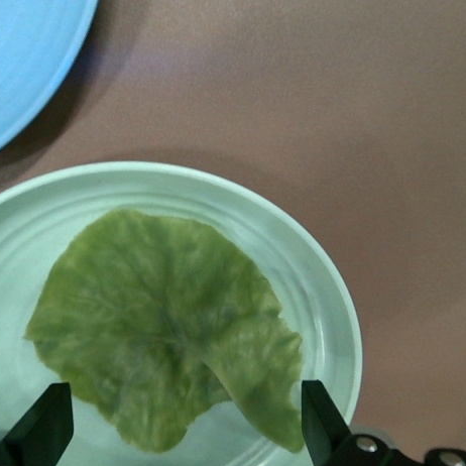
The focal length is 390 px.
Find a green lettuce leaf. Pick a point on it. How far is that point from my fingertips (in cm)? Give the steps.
Where the fingertips would meet: pixel (187, 385), depth ≈ 16.4 cm
Green lettuce leaf: pixel (155, 317), depth ≈ 16.7 cm
Ahead = object depth − fingertip depth = 16.7 − 16.4 = 0.3 cm
Right of the fingertips ≈ -1.4 cm
Down from the fingertips ≈ -2.8 cm
Total distance = √(ahead² + right² + down²) = √(0.3² + (-1.4)² + (-2.8)²) = 3.1 cm
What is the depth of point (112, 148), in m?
0.161
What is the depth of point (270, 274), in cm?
16.8
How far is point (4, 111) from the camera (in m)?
0.134
